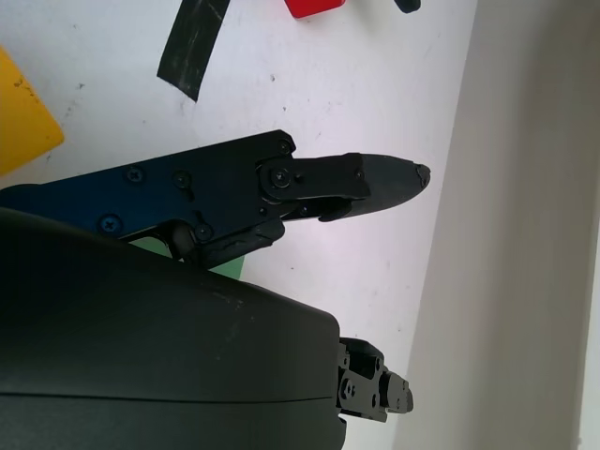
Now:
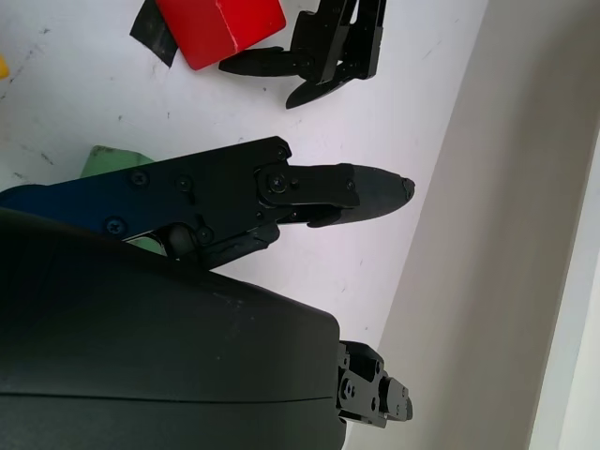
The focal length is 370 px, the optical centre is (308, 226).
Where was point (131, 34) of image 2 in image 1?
[158, 75]
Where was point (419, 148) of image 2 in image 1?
[431, 143]
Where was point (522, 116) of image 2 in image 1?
[530, 99]
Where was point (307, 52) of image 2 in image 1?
moved
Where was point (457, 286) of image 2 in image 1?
[483, 277]
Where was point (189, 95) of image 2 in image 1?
[216, 126]
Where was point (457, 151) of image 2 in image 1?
[468, 141]
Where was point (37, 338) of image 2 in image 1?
on the gripper
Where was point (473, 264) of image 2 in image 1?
[497, 254]
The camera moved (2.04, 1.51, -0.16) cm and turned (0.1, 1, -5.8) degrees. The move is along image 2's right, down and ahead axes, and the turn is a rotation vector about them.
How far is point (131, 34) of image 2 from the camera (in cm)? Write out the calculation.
Same point in image 1: (158, 75)
Lens distortion: small
Without the rotation = (158, 75) rotated by (-0.1, -1, 5.8) degrees = (167, 60)
Parallax in x = 167 − 131 = 36 px
Pixels from centre = 167 − 308 = -141 px
Depth = (focal length × move right − pixels from centre × move ahead) ÷ parallax = (370 × 2.04 − (-141) × (-0.16)) ÷ 36 = (754.8 − 22.56) ÷ 36 = 732.24 ÷ 36 = 20.3 cm
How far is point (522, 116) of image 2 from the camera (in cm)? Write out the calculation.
Same point in image 1: (530, 99)
Lens distortion: small
Without the rotation = (530, 99) rotated by (-0.1, -1, 5.8) degrees = (533, 124)
Parallax in x = 533 − 522 = 11 px
Pixels from centre = 533 − 308 = 225 px
Depth = (focal length × move right − pixels from centre × move ahead) ÷ parallax = (370 × 2.04 − 225 × (-0.16)) ÷ 11 = (754.8 − (-36)) ÷ 11 = 790.8 ÷ 11 = 71.9 cm
